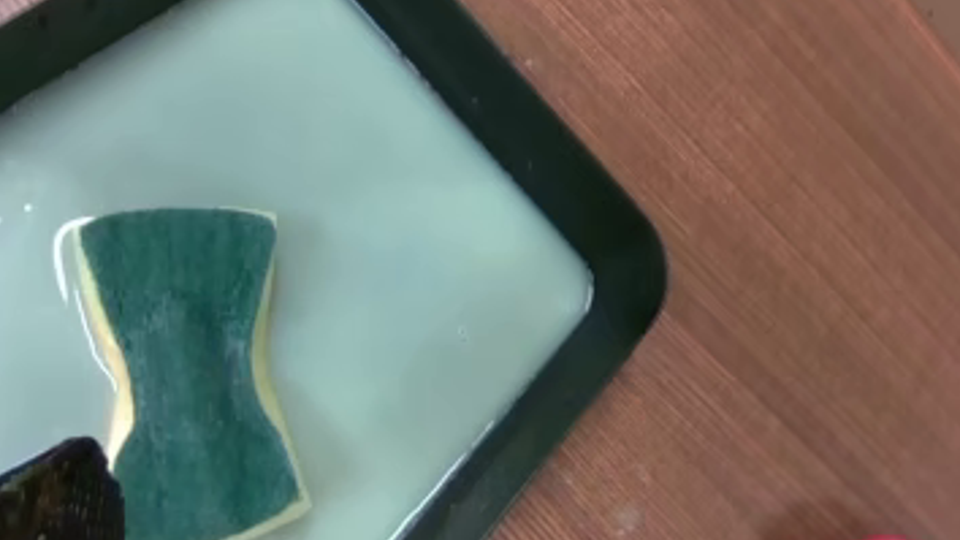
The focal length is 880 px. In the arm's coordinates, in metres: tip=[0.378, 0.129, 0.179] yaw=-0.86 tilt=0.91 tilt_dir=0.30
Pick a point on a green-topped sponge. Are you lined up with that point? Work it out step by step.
Green-topped sponge: at (174, 267)
Where the gripper would land if lowered straight down: (274, 488)
Offset right in the image ~ -0.032 m
Offset up in the image ~ 0.054 m
Image right, in the arm's axes = (cos(yaw), sin(yaw)) = (cos(-0.86), sin(-0.86)) = (0.652, -0.758)
Image up, in the arm's axes = (-sin(yaw), cos(yaw)) = (0.758, 0.652)
Move = offset right * image right + offset up * image up = -0.032 * (0.652, -0.758) + 0.054 * (0.758, 0.652) = (0.020, 0.059) m
Goal = tip + move = (0.378, 0.129) + (0.020, 0.059) = (0.398, 0.188) m
Length of the move = sqrt(0.020**2 + 0.059**2) = 0.062 m
Lined up (within 0.02 m)? 0.062 >= 0.02, so no
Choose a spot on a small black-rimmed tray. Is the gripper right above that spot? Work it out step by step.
Small black-rimmed tray: at (315, 99)
Where the gripper would land if lowered straight down: (274, 488)
Offset right in the image ~ 0.004 m
Offset up in the image ~ 0.124 m
Image right, in the arm's axes = (cos(yaw), sin(yaw)) = (cos(-0.86), sin(-0.86)) = (0.652, -0.758)
Image up, in the arm's axes = (-sin(yaw), cos(yaw)) = (0.758, 0.652)
Move = offset right * image right + offset up * image up = 0.004 * (0.652, -0.758) + 0.124 * (0.758, 0.652) = (0.097, 0.078) m
Goal = tip + move = (0.378, 0.129) + (0.097, 0.078) = (0.475, 0.207) m
Length of the move = sqrt(0.097**2 + 0.078**2) = 0.124 m
Lined up (within 0.02 m)? 0.124 >= 0.02, so no
